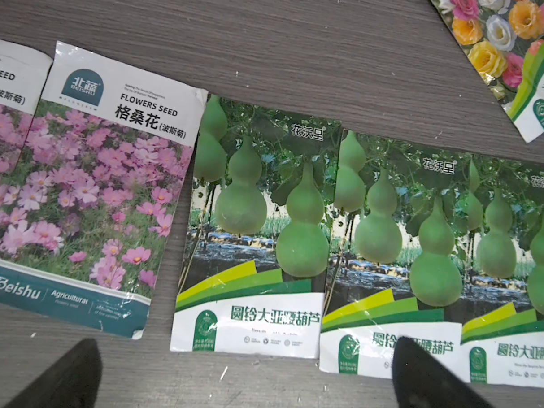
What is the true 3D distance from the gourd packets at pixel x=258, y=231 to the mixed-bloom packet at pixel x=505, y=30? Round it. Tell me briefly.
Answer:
0.29 metres
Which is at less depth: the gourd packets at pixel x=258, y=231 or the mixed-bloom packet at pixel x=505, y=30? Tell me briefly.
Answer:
Closer: the gourd packets
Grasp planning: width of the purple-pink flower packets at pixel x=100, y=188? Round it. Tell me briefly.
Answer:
Something like 0.11 metres.
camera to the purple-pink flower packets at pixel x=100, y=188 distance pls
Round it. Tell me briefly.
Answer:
Maybe 0.21 metres.
